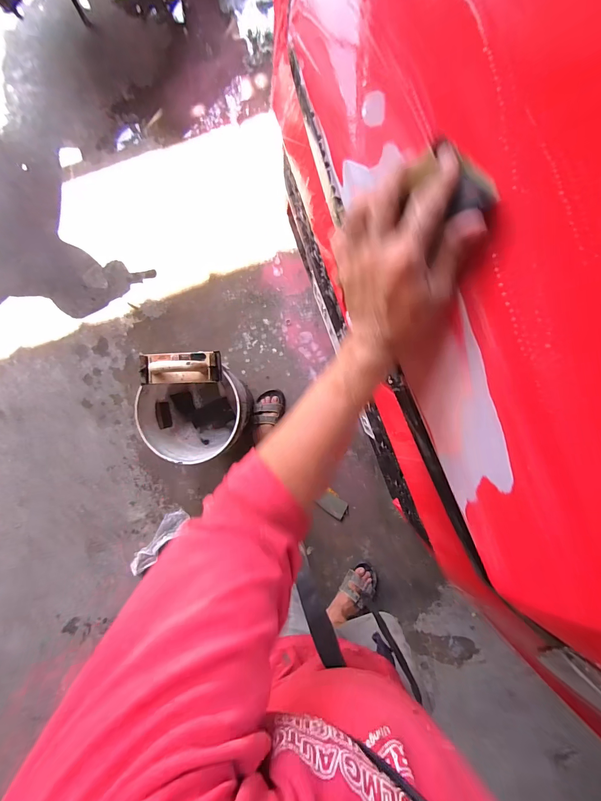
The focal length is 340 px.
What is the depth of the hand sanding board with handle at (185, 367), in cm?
91.3
